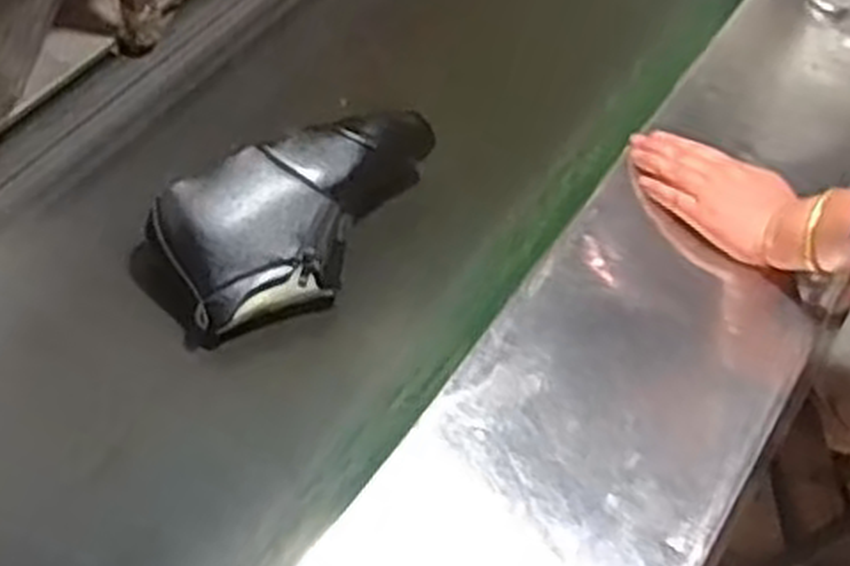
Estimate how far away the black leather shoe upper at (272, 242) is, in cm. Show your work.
Edge pixels: (147, 240), (436, 138)
Actual size ≈ 28.2 cm
Size in pixels = √((436 - 147)² + (240 - 138)²) = 306 px
Focal length ≈ 1000 px
Distance from the camera = focal length × actual size / size in pixels = 1000 × 28.2 / 306 = 92.2 cm
